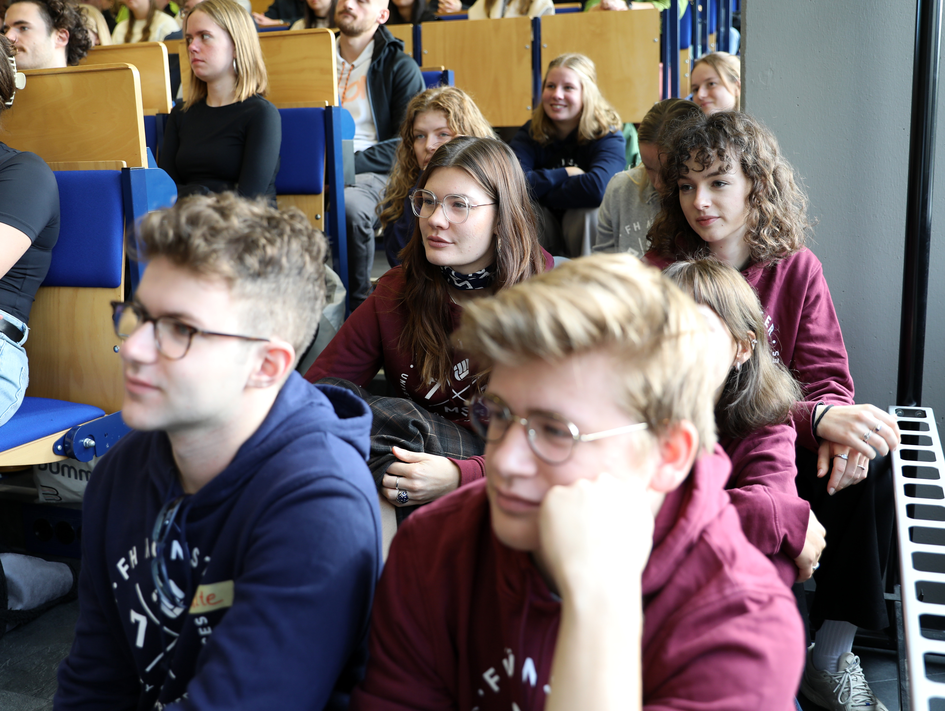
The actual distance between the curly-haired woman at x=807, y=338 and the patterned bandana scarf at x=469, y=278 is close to 0.67 m.
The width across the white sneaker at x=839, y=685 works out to 0.12 m.
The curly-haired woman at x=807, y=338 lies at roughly 2.23 m from the camera.
